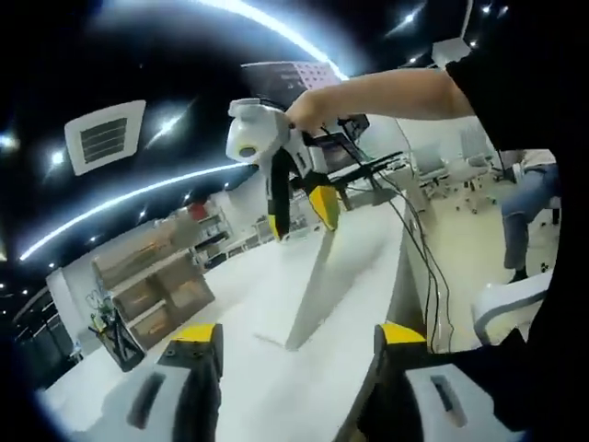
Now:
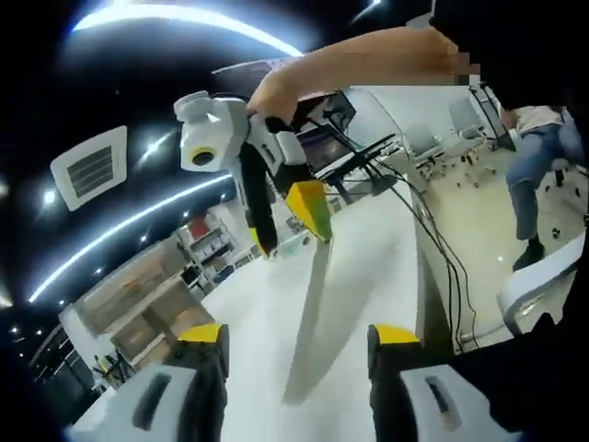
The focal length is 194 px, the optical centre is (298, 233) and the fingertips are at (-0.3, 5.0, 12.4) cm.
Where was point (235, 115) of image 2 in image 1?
[279, 124]
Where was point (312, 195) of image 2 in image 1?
[329, 198]
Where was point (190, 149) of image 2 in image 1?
[238, 143]
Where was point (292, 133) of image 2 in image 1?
[319, 147]
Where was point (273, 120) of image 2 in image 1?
[306, 134]
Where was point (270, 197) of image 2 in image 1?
[289, 193]
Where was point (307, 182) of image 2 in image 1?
[327, 187]
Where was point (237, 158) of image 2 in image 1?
[271, 158]
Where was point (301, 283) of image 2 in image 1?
[306, 265]
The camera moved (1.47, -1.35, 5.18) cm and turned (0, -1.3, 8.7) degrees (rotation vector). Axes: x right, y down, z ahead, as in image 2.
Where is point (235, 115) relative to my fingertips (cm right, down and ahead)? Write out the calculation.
In image 1: (279, 124)
Lens distortion: too large to triangulate
Depth: about 15.2 cm
Right of the camera: about -6.0 cm
Down from the camera: about -11.1 cm
From the fingertips = (right, down, depth) - fingertips = (-6.0, -11.1, 15.2) - (-0.3, 5.0, 12.4) = (-5.7, -16.1, 2.8) cm
Would closing now pinch that exact spot? no
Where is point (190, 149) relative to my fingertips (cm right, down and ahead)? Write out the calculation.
In image 1: (238, 143)
Lens distortion: too large to triangulate
Depth: about 14.9 cm
Right of the camera: about -10.2 cm
Down from the camera: about -7.8 cm
From the fingertips = (right, down, depth) - fingertips = (-10.2, -7.8, 14.9) - (-0.3, 5.0, 12.4) = (-9.9, -12.8, 2.5) cm
Would closing now pinch that exact spot? no
